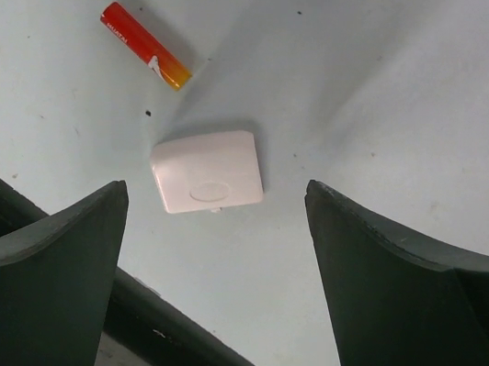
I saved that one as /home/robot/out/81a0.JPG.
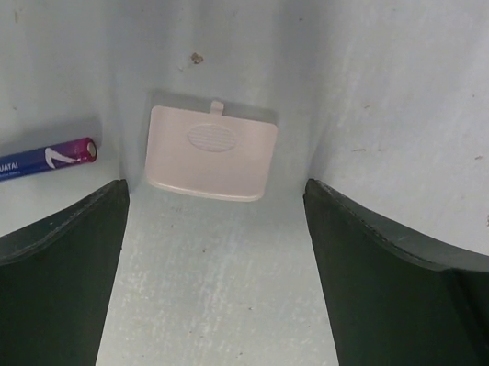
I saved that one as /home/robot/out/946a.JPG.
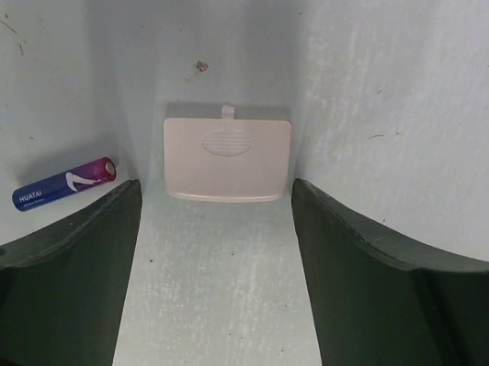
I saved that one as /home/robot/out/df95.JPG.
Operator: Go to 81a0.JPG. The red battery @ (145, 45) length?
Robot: It's 4.4 centimetres long.
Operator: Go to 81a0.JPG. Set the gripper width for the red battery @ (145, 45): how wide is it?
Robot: Something like 1.0 centimetres.
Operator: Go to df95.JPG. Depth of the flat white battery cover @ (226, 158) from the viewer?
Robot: Somewhere near 14.6 centimetres.
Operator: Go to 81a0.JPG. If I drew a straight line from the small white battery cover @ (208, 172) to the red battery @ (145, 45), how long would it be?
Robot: Best guess: 6.4 centimetres.
